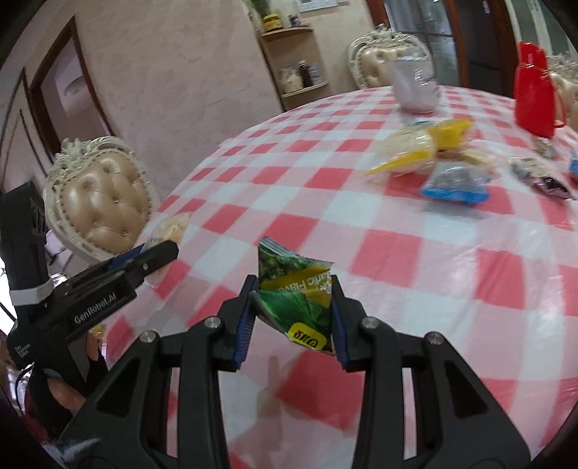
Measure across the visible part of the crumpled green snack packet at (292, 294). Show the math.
True size ≈ 3.5 cm
Opposite edges: (258, 294), (331, 294)
Size in the image = 331 - 258 = 73 px
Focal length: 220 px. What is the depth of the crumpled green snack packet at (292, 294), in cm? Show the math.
Distance = focal length · true size / size in the image = 220 · 3.5 / 73 = 10.5 cm
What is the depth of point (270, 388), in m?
0.120
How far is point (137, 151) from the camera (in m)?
1.036
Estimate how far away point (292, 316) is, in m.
0.097
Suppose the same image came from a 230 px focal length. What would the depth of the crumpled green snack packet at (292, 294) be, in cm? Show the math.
Distance = focal length · true size / size in the image = 230 · 3.5 / 73 = 11.0 cm
